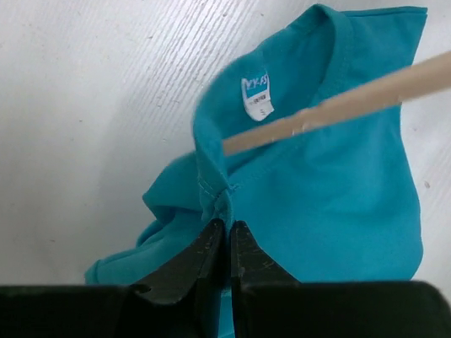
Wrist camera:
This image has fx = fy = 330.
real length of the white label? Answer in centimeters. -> Approx. 2.7 centimetres
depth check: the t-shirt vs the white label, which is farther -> The t-shirt
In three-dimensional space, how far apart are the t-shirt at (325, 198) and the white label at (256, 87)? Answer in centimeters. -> Approx. 9.2 centimetres
